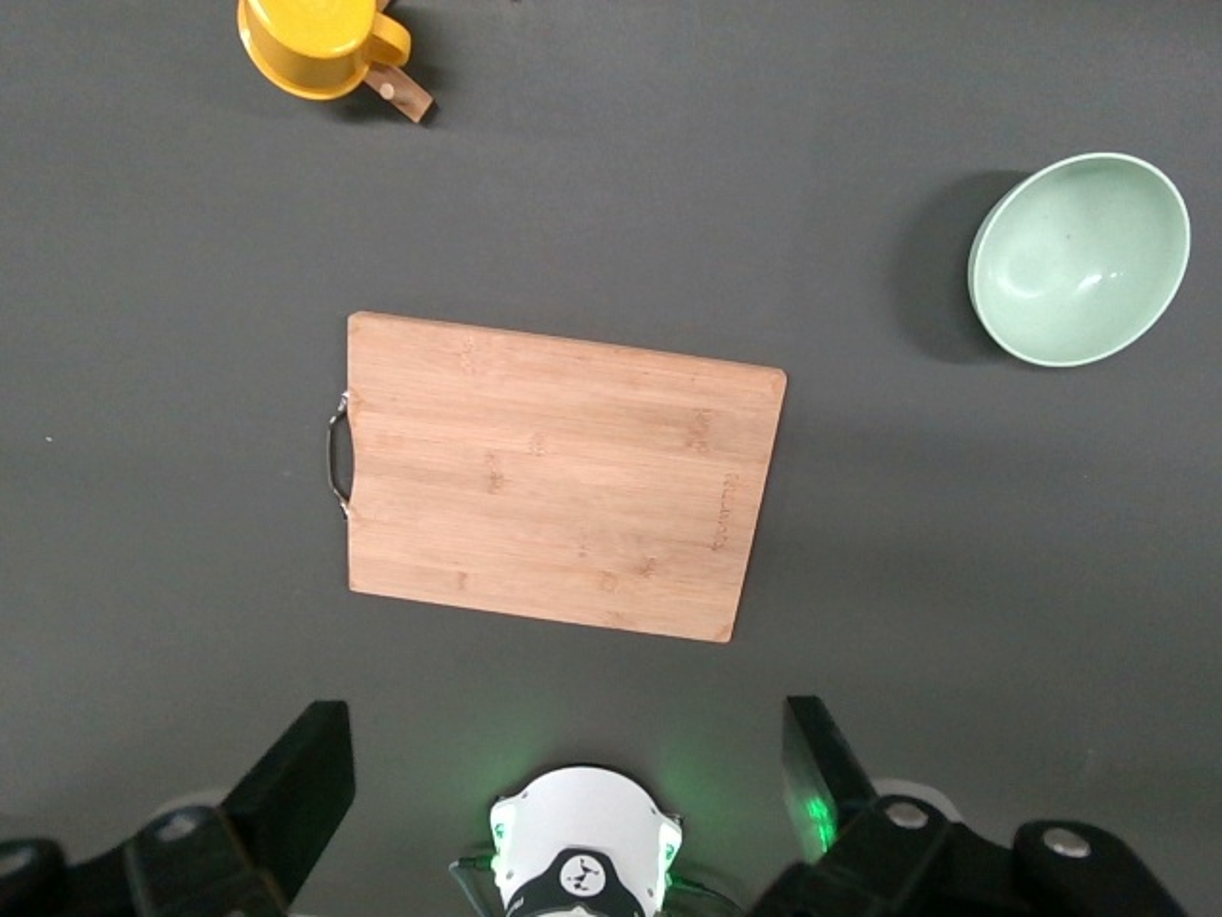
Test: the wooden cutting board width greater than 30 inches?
Nope

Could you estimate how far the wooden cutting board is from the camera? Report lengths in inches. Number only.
23.1

